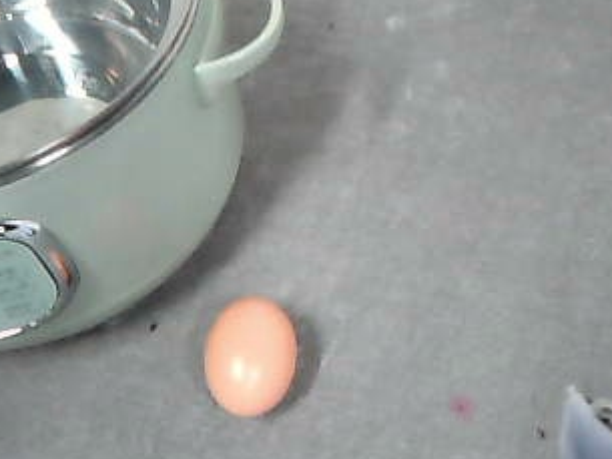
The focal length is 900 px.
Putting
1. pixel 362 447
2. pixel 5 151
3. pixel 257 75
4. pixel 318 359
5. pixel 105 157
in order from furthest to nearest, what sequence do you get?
pixel 257 75, pixel 5 151, pixel 318 359, pixel 362 447, pixel 105 157

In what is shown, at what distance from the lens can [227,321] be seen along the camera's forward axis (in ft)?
1.37

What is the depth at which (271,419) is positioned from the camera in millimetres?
425

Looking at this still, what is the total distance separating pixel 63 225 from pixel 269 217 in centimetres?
14.3

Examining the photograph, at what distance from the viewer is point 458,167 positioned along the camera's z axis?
1.645 ft

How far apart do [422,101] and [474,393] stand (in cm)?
18.8

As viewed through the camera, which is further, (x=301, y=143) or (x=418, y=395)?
(x=301, y=143)

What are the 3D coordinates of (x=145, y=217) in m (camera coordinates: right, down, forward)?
(-0.073, -0.005, 0.408)

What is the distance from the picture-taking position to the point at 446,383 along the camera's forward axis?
42.8cm

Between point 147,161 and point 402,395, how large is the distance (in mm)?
161

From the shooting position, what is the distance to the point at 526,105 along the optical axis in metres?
0.52

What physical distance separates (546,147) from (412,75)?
9.3 centimetres

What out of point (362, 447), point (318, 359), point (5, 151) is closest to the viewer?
point (362, 447)

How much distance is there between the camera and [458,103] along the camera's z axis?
52.9cm

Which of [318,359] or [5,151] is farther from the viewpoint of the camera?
[5,151]

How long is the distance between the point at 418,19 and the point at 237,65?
208 millimetres

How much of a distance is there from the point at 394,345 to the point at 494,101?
170 millimetres

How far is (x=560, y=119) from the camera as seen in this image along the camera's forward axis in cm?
51.5

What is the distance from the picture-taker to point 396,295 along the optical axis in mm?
458

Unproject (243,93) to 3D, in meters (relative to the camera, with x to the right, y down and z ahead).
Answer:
(-0.038, -0.083, 0.550)

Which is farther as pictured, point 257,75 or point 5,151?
point 257,75

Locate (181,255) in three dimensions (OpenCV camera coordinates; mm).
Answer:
(-61, 13, 444)

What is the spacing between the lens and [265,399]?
40.5cm
